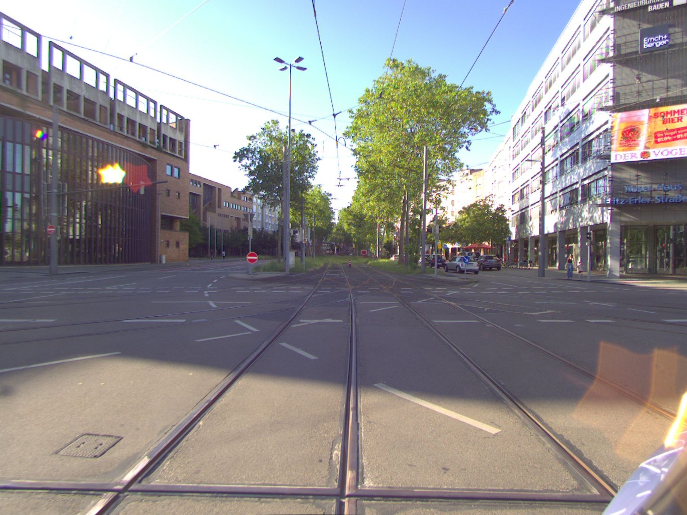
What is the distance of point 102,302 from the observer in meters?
11.2

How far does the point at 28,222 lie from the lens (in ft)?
109

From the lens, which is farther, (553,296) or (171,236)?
(171,236)

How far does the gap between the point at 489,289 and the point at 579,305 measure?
549cm

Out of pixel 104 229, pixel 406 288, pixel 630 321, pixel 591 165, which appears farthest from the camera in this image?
pixel 104 229

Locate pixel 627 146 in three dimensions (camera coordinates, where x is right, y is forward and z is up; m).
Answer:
(18.75, 29.77, 7.10)

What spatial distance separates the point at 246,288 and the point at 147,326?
846 centimetres

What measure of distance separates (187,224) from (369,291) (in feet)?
209

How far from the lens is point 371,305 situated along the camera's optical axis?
12141mm

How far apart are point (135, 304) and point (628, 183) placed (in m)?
32.5

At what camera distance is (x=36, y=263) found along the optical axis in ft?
110

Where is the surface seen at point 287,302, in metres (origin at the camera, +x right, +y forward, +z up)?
(-1.66, 12.39, -1.26)

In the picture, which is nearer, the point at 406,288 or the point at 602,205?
the point at 406,288

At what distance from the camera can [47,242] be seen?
34.4 m

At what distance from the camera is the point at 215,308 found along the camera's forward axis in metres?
10.8

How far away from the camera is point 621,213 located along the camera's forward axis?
31.0 meters

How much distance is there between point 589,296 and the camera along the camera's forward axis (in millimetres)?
16216

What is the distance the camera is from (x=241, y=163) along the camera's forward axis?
3957 centimetres

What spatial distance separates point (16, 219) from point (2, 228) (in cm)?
415

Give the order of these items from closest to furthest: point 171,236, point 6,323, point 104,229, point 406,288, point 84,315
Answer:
point 6,323 → point 84,315 → point 406,288 → point 104,229 → point 171,236

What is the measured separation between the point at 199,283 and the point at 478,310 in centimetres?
1255

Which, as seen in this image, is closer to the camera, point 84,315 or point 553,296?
point 84,315

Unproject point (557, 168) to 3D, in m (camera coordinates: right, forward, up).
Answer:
(21.73, 45.15, 8.73)
